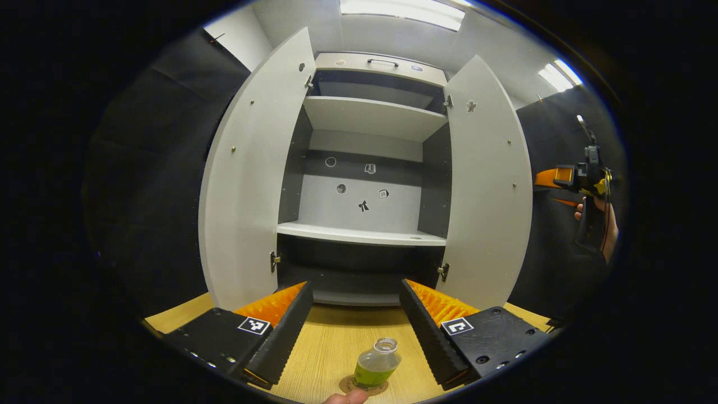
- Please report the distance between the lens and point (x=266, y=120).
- Somewhere near 26.8cm.
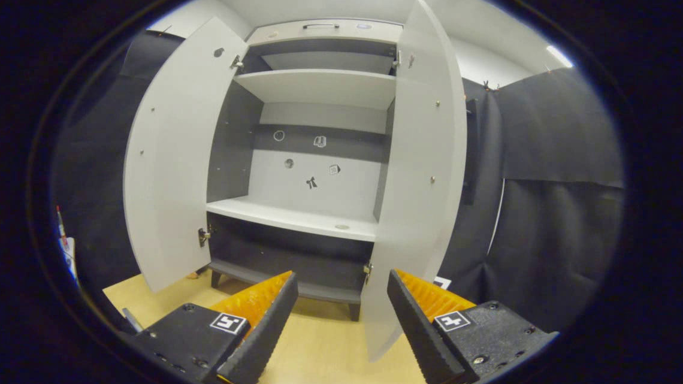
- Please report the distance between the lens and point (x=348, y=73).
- Somewhere near 41.7cm.
